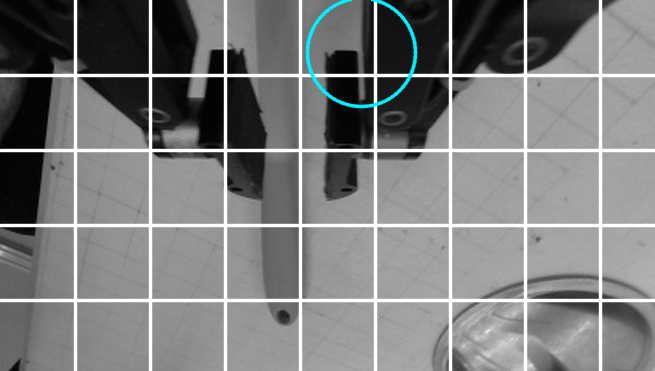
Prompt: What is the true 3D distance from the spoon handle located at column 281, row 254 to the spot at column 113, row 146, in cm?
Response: 10.8

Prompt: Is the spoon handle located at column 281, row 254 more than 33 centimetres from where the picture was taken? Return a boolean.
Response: False

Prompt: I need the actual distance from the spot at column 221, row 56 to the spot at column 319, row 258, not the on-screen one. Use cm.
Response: 14.9

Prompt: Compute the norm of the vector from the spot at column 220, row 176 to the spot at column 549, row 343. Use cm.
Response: 23.6

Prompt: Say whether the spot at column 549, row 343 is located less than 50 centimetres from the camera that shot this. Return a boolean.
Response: True

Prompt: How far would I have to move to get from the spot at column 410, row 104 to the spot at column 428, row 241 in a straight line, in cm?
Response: 14.3

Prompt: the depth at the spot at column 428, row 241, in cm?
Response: 19.4

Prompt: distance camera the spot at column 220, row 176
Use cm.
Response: 18.2

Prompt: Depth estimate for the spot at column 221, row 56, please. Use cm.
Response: 7.7

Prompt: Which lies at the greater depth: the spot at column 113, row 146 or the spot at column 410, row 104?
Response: spot at column 113, row 146

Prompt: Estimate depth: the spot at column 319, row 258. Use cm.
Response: 20.5

